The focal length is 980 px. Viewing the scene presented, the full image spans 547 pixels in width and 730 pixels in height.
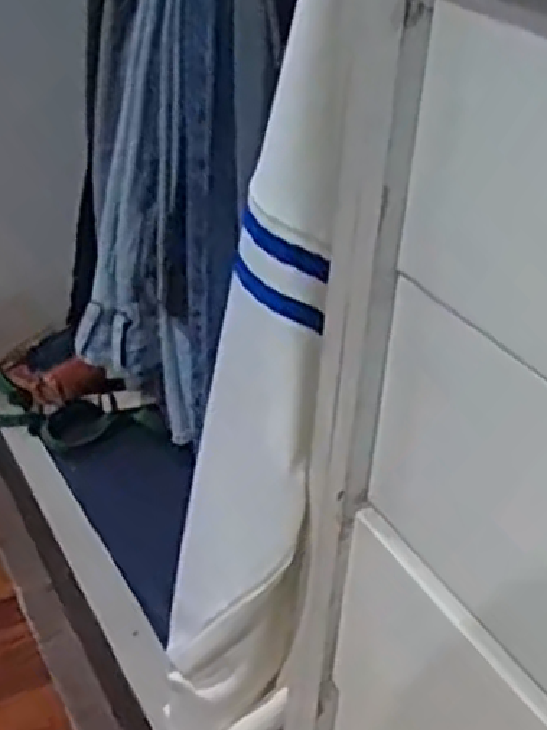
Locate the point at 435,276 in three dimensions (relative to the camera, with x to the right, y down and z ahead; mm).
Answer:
(80, -44, 495)

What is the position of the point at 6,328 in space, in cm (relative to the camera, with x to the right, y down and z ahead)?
(-35.4, -4.8, 132.3)

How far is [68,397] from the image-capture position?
114.0 centimetres

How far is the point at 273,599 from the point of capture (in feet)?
2.206

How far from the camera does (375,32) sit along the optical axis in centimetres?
46.9

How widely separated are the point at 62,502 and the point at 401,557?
28.23 inches

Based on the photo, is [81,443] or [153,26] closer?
[153,26]

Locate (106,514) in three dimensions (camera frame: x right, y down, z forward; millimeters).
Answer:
(-199, 177, 1159)

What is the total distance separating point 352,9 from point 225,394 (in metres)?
0.251

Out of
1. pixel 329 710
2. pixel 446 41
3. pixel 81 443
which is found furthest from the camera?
pixel 81 443

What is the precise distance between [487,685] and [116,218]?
1.877 ft

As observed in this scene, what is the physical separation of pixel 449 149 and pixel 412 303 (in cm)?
8.4

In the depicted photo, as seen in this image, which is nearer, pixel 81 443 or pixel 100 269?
pixel 100 269

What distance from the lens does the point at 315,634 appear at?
2.187ft

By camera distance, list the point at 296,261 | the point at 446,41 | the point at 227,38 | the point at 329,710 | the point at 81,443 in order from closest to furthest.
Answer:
the point at 446,41 → the point at 296,261 → the point at 329,710 → the point at 227,38 → the point at 81,443

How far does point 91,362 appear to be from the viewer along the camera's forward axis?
1.049 m

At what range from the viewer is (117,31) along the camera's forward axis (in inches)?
35.73

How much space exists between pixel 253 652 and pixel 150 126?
1.621 feet

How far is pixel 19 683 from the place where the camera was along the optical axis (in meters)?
1.042

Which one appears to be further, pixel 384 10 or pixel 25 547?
pixel 25 547

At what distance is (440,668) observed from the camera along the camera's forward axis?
2.006 feet

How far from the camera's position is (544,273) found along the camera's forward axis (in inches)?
17.40
